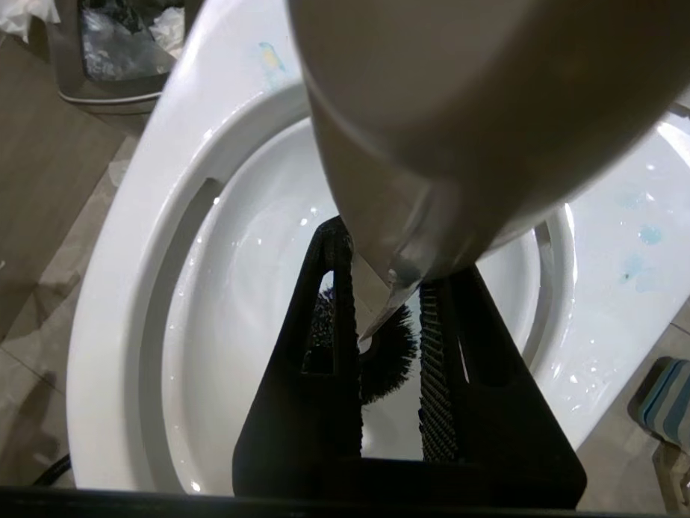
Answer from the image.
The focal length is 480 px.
Camera distance of point x=658, y=273, in millimetres?
319 mm

Point x=204, y=294 or point x=30, y=95: which one is farther away from the camera?
point x=30, y=95

Estimate the distance that separates point x=658, y=273 and point x=54, y=346. I need it in millimetres.
857 mm

Would point x=54, y=346 be more than 1000 mm from the camera in this shot? (yes/no)
no

When you look at this photo, can you tell me which of the two, point x=45, y=96 or point x=579, y=331, is positioned farther away from the camera that took it?
point x=45, y=96

What's the camera depth reading for point x=18, y=283, in millimetres?
775 mm

